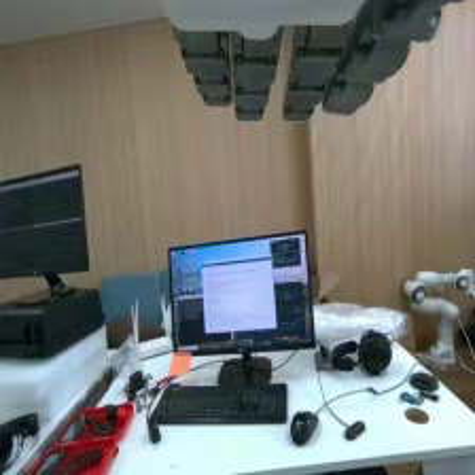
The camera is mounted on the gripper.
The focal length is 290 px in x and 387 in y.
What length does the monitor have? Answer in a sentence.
The object referred to as the monitor is roughly 53.7cm long.

